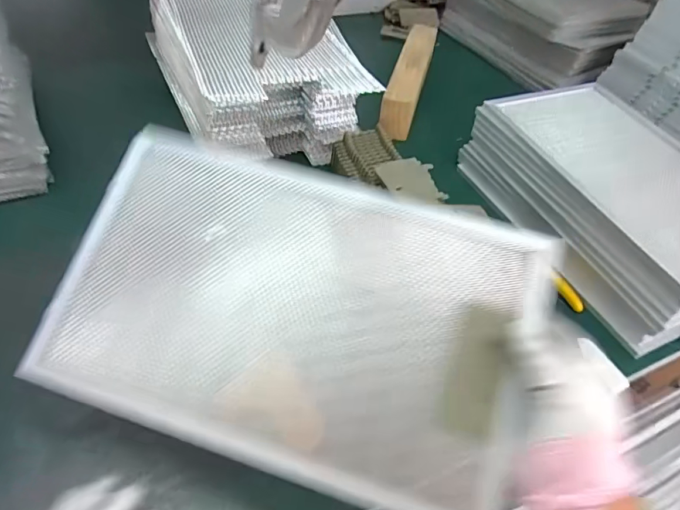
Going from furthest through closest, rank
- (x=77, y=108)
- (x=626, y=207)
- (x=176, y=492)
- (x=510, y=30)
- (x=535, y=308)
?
(x=510, y=30)
(x=77, y=108)
(x=626, y=207)
(x=176, y=492)
(x=535, y=308)

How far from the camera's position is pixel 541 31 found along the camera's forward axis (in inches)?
30.68

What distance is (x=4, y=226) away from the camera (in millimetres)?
591

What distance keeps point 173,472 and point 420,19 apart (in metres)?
0.955

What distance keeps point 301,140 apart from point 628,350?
0.488m

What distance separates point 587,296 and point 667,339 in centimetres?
9.2

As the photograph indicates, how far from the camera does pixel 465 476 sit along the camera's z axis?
29.9 centimetres

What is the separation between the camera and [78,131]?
28.96 inches

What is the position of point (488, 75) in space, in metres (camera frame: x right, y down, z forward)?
(0.298, -0.360, 0.925)

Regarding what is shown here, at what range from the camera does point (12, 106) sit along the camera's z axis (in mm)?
511

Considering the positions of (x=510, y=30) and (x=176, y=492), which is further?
(x=510, y=30)

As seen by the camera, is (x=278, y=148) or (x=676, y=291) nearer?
(x=676, y=291)

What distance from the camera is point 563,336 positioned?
0.319 metres

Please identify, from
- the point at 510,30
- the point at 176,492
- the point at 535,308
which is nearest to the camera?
the point at 535,308

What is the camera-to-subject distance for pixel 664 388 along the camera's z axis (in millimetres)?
637

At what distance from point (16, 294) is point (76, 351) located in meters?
0.360

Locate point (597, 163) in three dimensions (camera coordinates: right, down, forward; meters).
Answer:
(0.380, -0.135, 0.681)

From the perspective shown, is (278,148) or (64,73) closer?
(278,148)

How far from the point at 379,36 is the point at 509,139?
476mm

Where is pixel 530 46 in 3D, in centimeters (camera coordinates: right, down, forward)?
(33.8, -37.2, 82.1)

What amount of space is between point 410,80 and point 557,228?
333 mm

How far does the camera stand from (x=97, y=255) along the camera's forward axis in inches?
13.95

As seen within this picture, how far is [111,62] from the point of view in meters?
0.875
